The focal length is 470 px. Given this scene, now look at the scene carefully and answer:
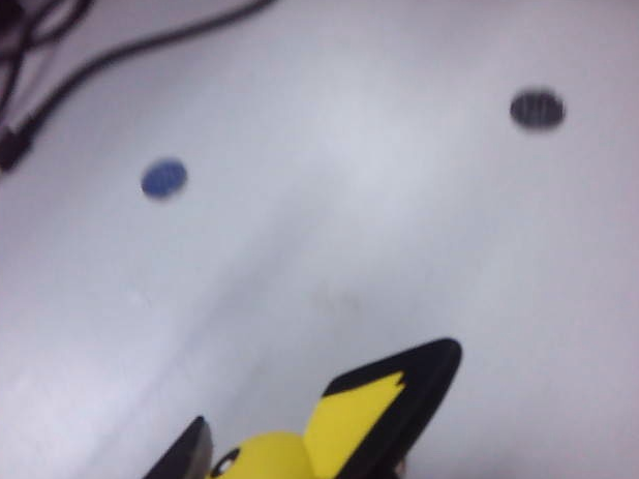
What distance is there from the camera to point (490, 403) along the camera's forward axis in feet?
0.427

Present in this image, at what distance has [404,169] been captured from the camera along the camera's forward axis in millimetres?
170

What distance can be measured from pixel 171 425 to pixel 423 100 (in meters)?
0.145

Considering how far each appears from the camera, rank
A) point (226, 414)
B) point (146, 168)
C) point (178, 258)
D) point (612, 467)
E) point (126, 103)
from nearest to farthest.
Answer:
1. point (612, 467)
2. point (226, 414)
3. point (178, 258)
4. point (146, 168)
5. point (126, 103)

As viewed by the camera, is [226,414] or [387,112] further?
[387,112]

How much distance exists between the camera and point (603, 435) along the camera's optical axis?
12.1 cm

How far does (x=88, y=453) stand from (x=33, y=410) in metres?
0.028

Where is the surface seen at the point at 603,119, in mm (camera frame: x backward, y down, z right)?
(-162, -41, 98)

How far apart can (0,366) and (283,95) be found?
14.7cm

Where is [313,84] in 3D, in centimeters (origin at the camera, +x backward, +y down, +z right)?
(-19.8, -6.5, -0.2)

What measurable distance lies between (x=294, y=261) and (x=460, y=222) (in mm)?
57

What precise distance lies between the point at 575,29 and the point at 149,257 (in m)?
0.184

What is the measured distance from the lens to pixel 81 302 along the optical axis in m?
0.173

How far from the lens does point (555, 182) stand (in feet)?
0.509

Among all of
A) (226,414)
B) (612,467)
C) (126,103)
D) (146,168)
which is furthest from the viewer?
(126,103)

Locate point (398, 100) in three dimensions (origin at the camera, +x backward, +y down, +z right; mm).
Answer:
(-184, -54, 31)

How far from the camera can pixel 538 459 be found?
4.79 inches

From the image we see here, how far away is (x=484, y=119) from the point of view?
0.172 meters

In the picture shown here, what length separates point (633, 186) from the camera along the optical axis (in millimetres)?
149

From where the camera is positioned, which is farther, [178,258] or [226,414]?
[178,258]

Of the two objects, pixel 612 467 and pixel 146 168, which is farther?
pixel 146 168

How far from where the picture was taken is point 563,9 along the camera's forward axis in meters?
0.187

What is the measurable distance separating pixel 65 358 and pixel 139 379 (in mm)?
31
